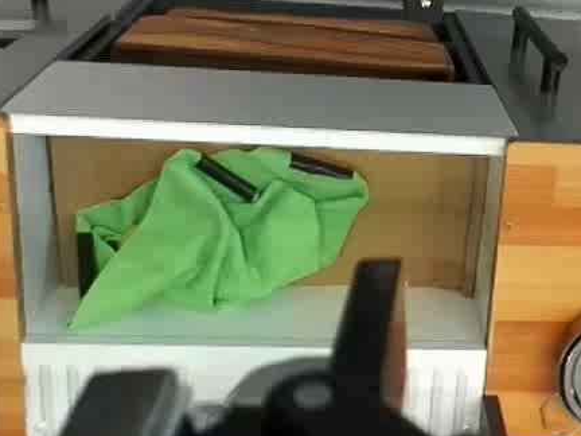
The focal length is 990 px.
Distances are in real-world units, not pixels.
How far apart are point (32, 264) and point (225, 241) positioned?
13.2 cm

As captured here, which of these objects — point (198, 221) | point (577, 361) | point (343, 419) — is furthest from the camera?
point (198, 221)

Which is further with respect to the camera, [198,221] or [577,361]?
[198,221]

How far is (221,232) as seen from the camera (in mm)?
761

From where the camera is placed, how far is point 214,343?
29.22 inches

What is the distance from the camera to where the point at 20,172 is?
720 millimetres

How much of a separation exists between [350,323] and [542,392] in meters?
0.626

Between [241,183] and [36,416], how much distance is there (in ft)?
0.718

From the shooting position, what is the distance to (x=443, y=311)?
0.775 metres

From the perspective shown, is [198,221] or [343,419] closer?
[343,419]

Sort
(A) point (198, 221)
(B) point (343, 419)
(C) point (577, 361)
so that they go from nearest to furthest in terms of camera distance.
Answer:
1. (B) point (343, 419)
2. (C) point (577, 361)
3. (A) point (198, 221)

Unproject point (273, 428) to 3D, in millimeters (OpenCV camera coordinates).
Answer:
(-1, 23, 113)

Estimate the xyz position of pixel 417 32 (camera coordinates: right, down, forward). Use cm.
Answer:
(13.0, -19.1, 101.2)

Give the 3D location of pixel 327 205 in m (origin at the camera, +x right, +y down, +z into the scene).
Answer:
(0.030, -0.010, 0.774)

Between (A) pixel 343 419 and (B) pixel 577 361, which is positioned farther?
(B) pixel 577 361

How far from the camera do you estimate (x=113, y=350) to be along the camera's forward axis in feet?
2.440

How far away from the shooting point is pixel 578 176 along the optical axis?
656mm

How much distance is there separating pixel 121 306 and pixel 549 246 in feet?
1.031

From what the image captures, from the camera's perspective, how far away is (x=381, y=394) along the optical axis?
122 millimetres

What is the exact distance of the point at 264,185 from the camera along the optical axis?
2.521 ft

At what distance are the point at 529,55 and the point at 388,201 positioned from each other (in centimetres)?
25.3

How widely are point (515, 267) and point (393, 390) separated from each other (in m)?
0.566

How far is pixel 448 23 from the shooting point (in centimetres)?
108.8
